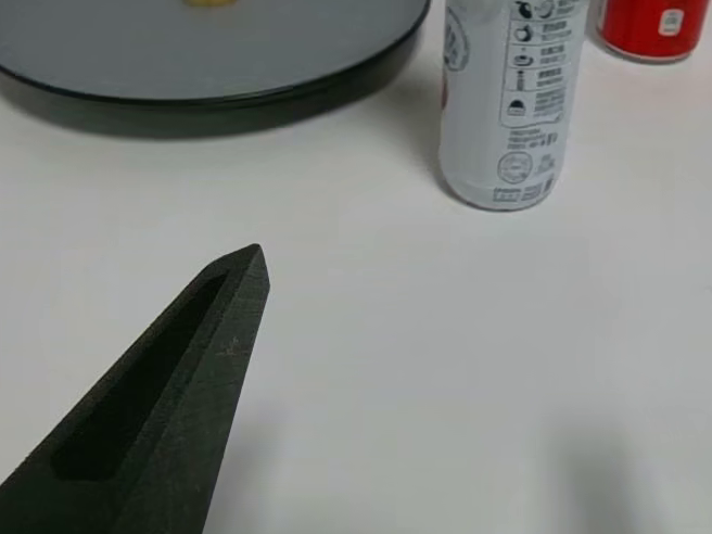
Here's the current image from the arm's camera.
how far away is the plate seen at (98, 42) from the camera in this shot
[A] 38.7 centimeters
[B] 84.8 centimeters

A

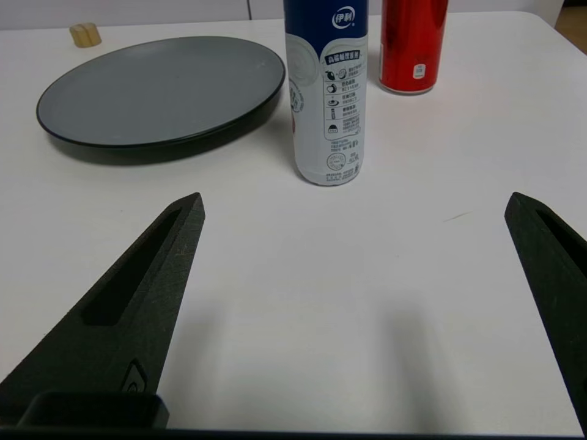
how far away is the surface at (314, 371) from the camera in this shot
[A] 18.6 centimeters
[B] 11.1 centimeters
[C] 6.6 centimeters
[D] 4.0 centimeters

A

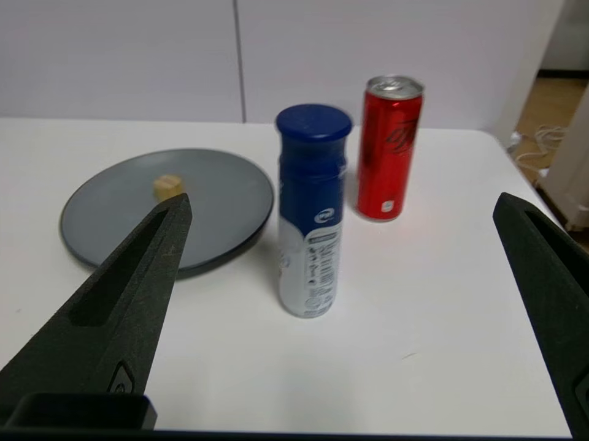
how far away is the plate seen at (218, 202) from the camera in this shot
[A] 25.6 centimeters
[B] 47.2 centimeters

B

